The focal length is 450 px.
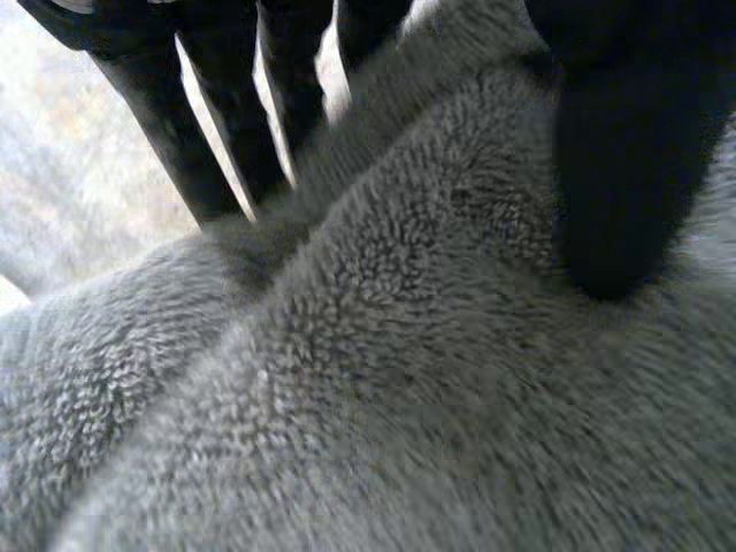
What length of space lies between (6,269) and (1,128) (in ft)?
0.483

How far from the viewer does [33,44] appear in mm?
455

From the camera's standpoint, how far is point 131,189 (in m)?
0.492

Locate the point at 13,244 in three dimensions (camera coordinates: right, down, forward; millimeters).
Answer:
(-382, -38, 480)

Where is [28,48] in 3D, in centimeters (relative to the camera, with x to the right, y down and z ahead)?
(-34.6, -23.5, 45.5)

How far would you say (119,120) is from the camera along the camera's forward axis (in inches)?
18.87

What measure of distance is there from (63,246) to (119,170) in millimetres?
103

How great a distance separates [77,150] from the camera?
47.7 centimetres

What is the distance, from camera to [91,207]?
0.488 meters

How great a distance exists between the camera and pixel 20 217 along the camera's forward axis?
0.477 metres

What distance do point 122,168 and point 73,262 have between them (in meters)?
0.118

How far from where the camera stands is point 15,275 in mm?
483

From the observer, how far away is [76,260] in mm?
493

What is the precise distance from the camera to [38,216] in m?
0.480

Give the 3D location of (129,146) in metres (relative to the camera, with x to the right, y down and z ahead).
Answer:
(-0.259, -0.144, 0.485)

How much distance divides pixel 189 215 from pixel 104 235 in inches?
3.68

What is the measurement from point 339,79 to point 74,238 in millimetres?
342
